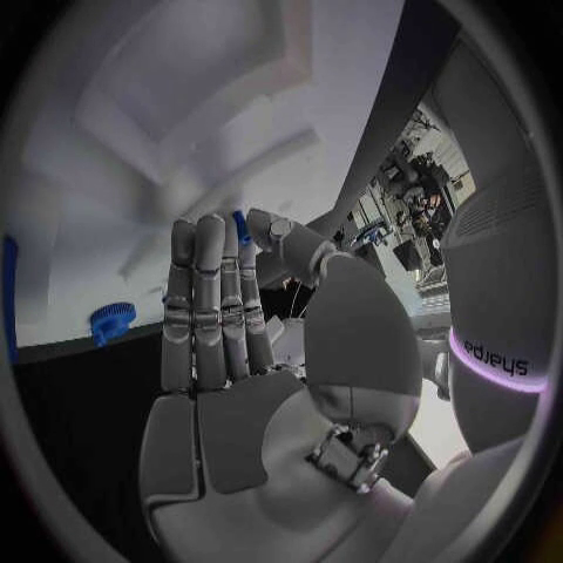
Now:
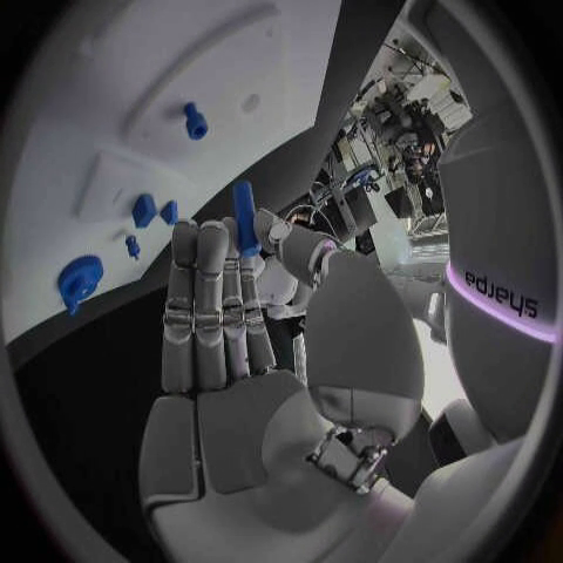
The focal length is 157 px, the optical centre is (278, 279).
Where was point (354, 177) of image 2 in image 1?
[364, 234]
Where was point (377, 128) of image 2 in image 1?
[385, 184]
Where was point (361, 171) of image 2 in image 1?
[371, 229]
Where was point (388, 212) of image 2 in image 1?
[397, 266]
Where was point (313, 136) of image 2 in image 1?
[332, 215]
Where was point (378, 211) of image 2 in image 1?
[386, 266]
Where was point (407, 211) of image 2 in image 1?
[415, 263]
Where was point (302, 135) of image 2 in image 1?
[322, 216]
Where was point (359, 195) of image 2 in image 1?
[369, 251]
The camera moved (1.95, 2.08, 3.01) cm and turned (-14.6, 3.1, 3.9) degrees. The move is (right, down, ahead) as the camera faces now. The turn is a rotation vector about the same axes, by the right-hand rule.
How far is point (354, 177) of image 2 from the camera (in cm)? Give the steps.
Match in image 1: (364, 234)
Lens distortion: too large to triangulate
Depth ~ 110.1 cm
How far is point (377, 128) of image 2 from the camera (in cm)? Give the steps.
Match in image 1: (385, 184)
Lens distortion: too large to triangulate
Depth ~ 137.5 cm
